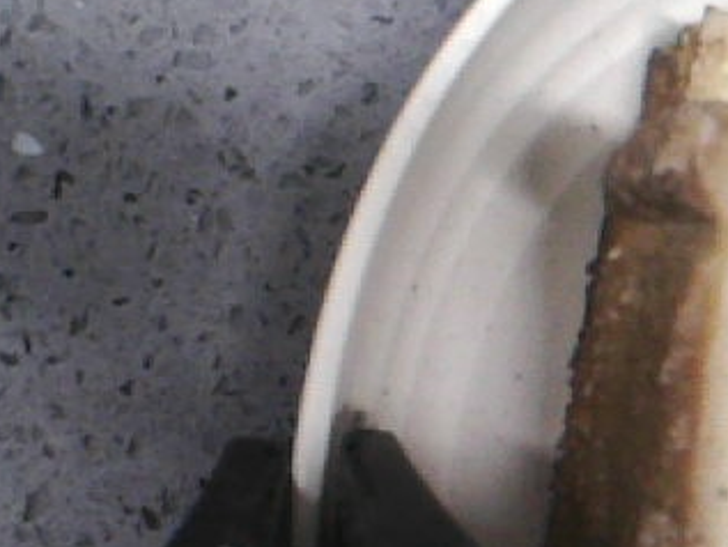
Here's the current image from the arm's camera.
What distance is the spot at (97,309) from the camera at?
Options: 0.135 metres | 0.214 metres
0.135 metres
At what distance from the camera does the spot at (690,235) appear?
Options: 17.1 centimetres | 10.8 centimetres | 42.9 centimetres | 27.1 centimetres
10.8 centimetres
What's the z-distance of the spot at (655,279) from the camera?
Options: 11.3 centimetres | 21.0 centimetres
11.3 centimetres
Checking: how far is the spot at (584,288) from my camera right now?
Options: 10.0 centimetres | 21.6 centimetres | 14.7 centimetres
14.7 centimetres
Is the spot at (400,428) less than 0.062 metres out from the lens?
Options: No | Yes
No
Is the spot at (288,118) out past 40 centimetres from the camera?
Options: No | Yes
No
